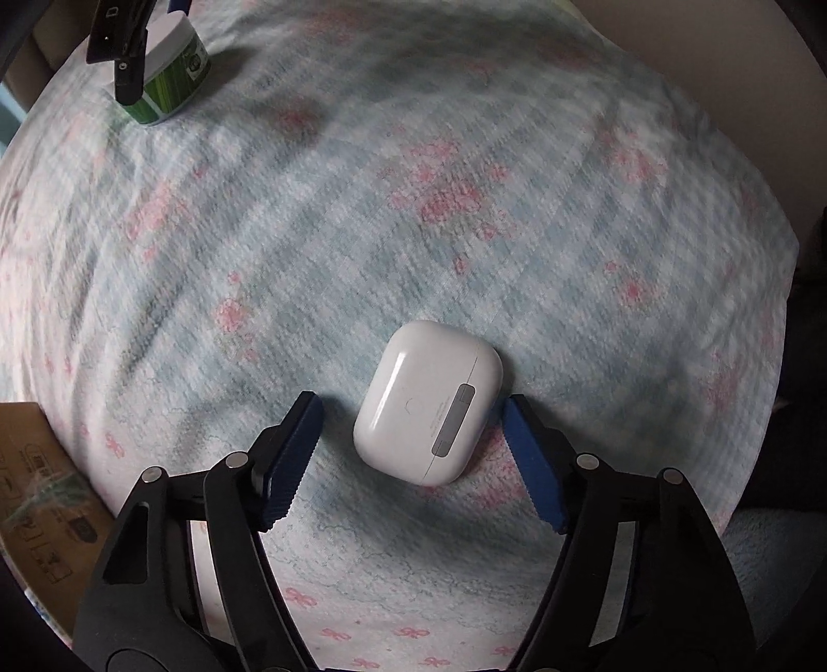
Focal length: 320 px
To grasp the white earbud case, the gripper must open about 4.1 centimetres.
